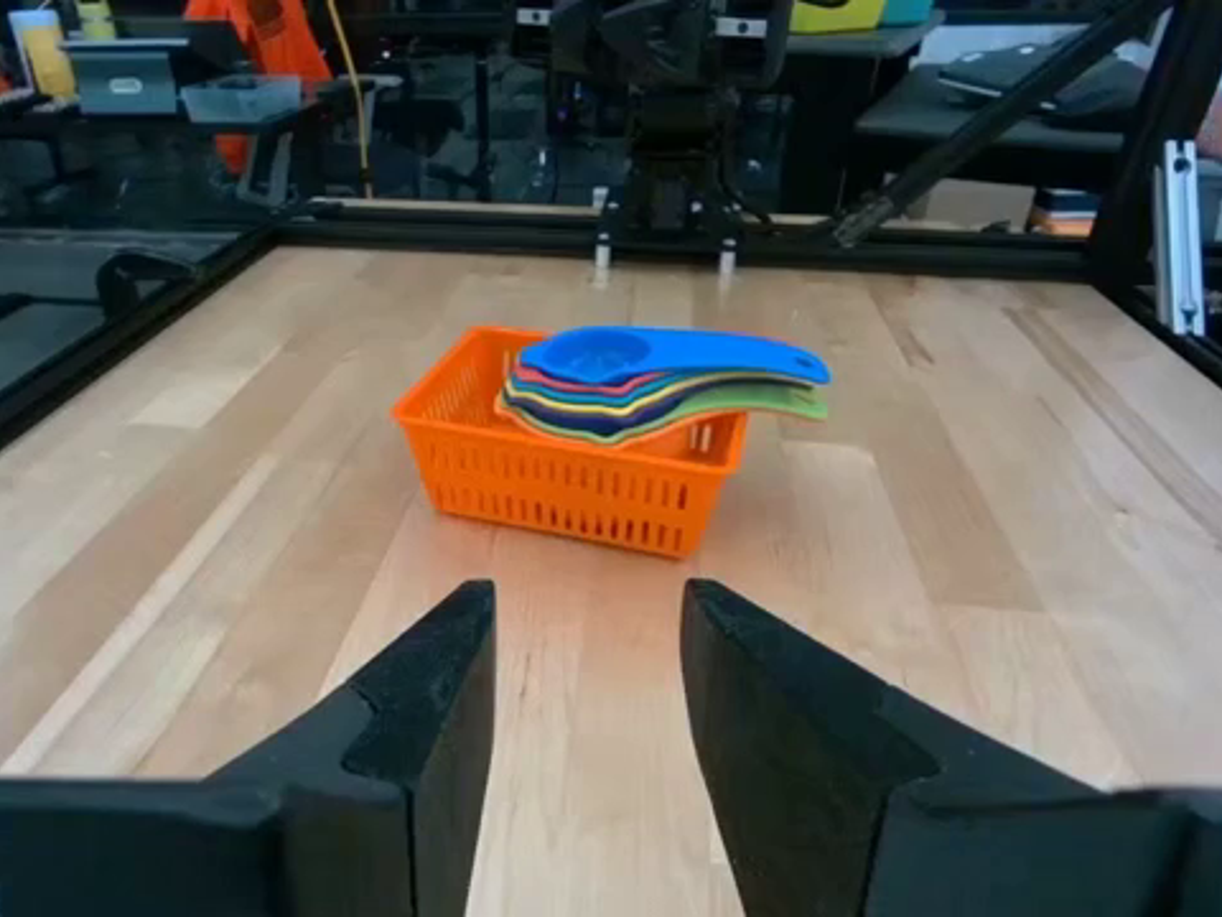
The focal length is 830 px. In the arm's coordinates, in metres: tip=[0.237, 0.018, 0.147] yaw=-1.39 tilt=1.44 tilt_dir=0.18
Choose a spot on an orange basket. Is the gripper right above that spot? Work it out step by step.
Orange basket: at (630, 497)
Spot straight below the gripper: below the image
Gap right in the image ≈ 0.042 m
Gap up in the image ≈ 0.216 m
Image right, in the arm's axes = (cos(yaw), sin(yaw)) = (cos(-1.39), sin(-1.39)) = (0.180, -0.984)
Image up, in the arm's axes = (-sin(yaw), cos(yaw)) = (0.984, 0.180)
Move = gap right × image right + gap up × image up = 0.042 × (0.180, -0.984) + 0.216 × (0.984, 0.180) = (0.220, -0.002) m
New position = tip + move = (0.237, 0.018) + (0.220, -0.002) = (0.457, 0.016) m
Distance to move = √(0.220² + (-0.002)²) = 0.220 m
Lined up (within 0.02 m)? 0.220 ≥ 0.02, so no
